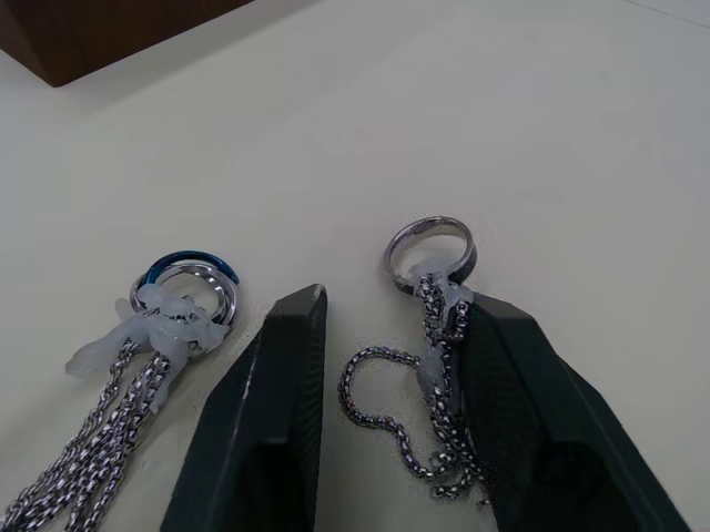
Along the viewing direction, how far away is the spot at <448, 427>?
That's 8.2 cm.
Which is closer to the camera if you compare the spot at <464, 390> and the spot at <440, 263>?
The closer one is the spot at <464, 390>.
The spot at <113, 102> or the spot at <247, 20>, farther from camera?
The farther one is the spot at <247, 20>.
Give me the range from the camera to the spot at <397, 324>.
9.9 cm, roughly.
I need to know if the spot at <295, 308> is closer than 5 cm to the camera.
No.
